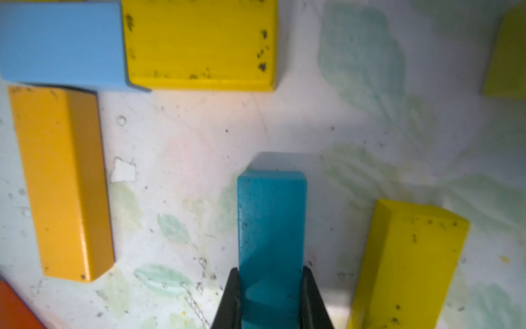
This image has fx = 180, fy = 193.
- How far is the yellow bar block near (203, 44) from where the picture was taken (inches)? No need to be exact.
- 3 inches
- What lateral offset do the fingertips have to make up to be aligned with the yellow bar block near (203, 44) (inches)? No need to be exact.
- Left 1 inch
- how far should the hand go to the side and up or down to be in front of the teal block near (271, 192)
Report lengths in inches. No need to be exact.
- Right 0 inches; up 2 inches
